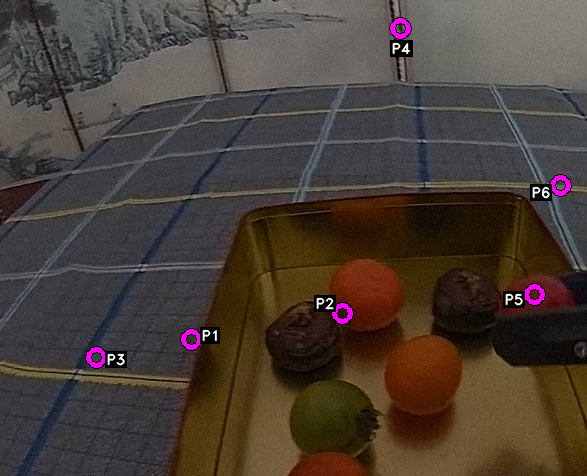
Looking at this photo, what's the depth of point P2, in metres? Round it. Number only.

0.27

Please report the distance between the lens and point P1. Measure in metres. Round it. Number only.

0.29

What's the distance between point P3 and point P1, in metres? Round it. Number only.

0.06

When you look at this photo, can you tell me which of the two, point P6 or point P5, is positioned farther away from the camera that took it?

point P6

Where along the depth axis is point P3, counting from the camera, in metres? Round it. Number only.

0.29

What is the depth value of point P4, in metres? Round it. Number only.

0.94

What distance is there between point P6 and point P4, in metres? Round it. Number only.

0.66

